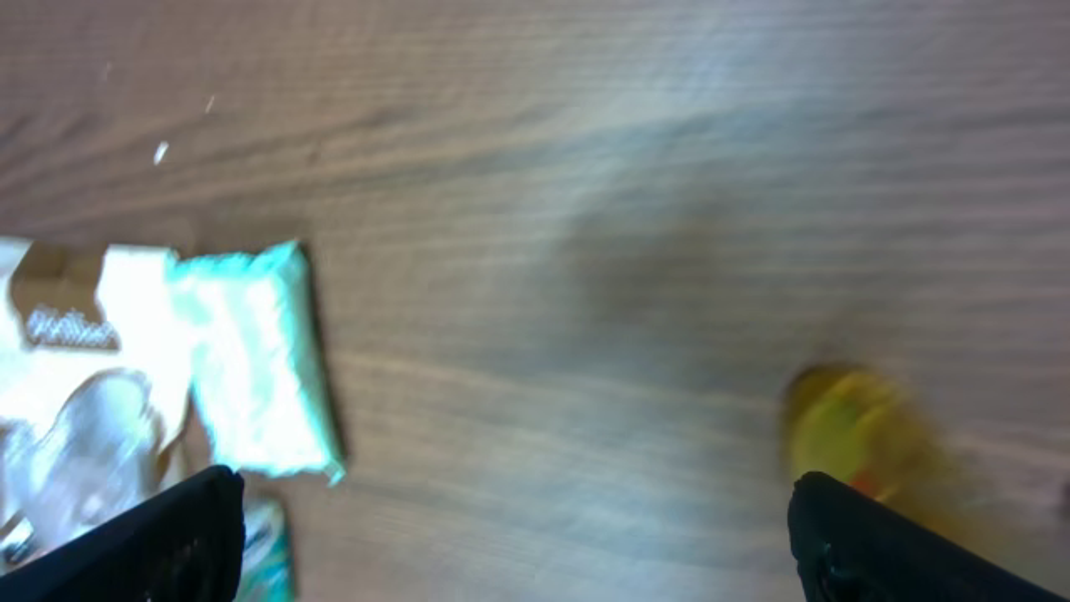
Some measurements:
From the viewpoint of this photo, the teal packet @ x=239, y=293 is 258 mm away.
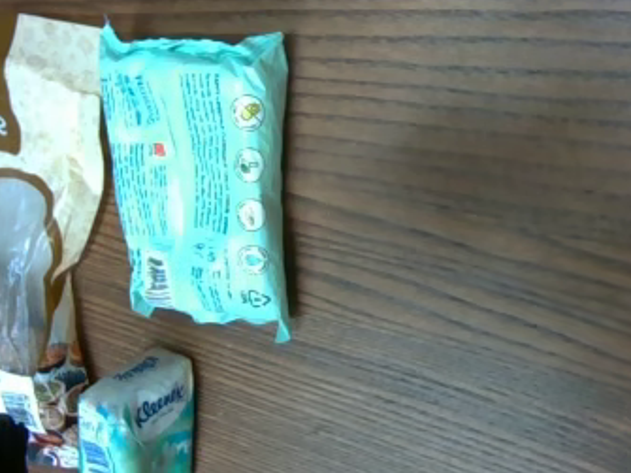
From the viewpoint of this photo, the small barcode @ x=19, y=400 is 294 mm away.
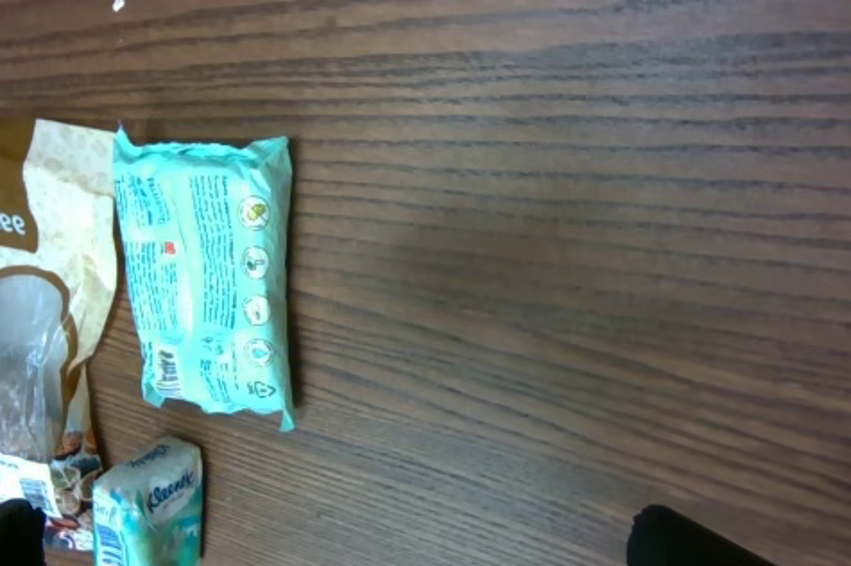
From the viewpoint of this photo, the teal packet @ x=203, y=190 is 226 mm away.
